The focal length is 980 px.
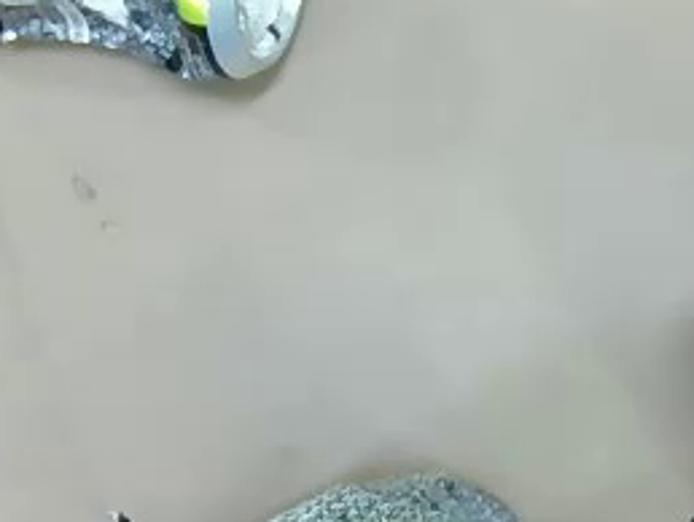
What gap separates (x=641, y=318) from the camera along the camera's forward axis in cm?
23.1

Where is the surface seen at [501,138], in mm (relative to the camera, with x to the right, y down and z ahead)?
(39, -31, 243)

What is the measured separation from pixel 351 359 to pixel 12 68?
0.13 metres

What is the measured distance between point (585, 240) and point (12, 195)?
157mm

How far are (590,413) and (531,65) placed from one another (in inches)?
3.50

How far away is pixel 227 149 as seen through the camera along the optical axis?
255 mm

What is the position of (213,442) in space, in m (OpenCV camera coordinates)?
(-0.034, 0.046, 0.246)

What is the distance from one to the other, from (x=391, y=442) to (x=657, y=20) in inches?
5.05

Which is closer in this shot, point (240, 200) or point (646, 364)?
point (646, 364)

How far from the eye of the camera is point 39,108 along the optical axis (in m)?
0.27

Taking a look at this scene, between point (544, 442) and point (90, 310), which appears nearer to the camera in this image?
point (544, 442)

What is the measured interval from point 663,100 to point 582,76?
0.02 m

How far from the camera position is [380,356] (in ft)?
0.79

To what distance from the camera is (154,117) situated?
0.26m

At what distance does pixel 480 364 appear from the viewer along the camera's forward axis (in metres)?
0.24

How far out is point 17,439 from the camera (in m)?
0.26

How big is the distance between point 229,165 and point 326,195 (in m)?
0.03

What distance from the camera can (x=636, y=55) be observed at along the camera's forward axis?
0.787 feet

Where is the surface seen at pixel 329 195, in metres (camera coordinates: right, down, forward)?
(-0.004, -0.017, 0.249)

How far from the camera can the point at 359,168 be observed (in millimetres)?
249
